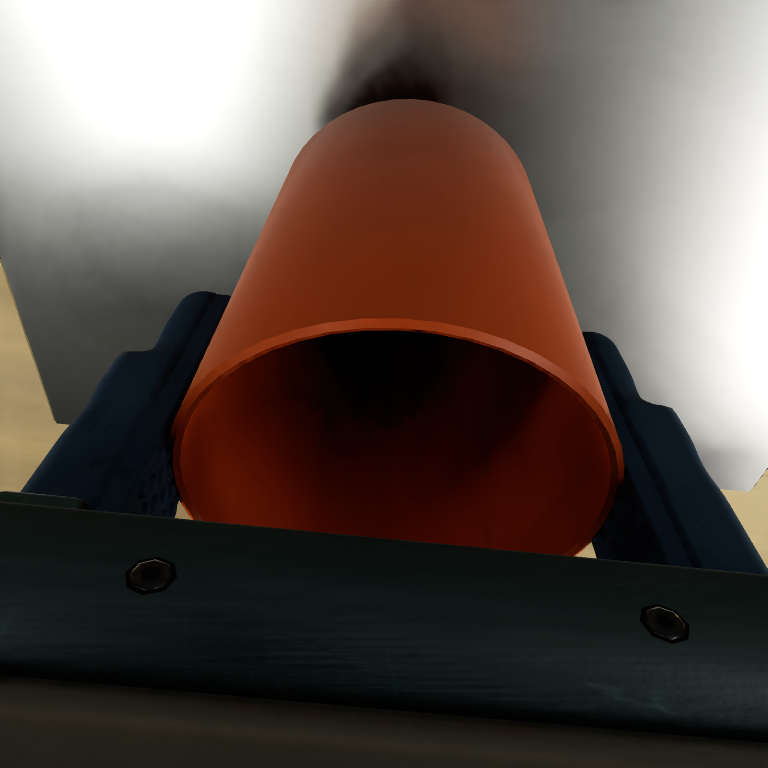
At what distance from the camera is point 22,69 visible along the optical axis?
18.6 centimetres

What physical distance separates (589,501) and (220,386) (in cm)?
7.0

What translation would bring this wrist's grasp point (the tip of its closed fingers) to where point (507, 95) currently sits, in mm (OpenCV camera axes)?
(29, -66, 20)

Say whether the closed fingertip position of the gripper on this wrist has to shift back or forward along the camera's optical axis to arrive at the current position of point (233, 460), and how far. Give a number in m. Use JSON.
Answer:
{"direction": "back", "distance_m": 0.023}

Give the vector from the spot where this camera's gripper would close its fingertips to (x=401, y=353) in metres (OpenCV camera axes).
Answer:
(0.002, -0.001, 0.026)

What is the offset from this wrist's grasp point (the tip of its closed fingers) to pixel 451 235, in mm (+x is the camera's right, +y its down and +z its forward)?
(8, -16, -51)

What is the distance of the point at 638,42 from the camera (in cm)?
17.4

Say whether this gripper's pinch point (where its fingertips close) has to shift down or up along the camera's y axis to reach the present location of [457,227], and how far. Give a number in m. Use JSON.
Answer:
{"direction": "up", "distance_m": 0.018}

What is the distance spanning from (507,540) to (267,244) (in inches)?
2.89

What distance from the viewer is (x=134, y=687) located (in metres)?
0.061

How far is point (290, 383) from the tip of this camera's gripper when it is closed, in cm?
2.5

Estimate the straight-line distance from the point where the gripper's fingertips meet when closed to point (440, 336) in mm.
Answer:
31

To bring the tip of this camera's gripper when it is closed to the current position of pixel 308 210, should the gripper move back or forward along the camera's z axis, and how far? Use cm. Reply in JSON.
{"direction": "back", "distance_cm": 3.7}

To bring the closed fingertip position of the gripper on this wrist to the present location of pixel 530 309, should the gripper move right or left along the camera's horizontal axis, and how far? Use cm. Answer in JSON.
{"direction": "right", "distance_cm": 1.9}

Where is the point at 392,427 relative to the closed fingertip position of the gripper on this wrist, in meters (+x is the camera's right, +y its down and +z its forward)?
(-0.001, 0.018, 0.009)

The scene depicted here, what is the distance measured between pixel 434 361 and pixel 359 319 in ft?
0.305

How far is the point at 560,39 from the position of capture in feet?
0.571

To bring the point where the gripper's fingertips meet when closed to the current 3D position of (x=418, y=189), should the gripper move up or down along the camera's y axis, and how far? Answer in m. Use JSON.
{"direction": "up", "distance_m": 0.026}

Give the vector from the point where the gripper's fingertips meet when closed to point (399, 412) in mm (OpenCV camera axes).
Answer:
(1, 14, 13)

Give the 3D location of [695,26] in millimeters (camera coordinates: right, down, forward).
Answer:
(73, -84, 171)
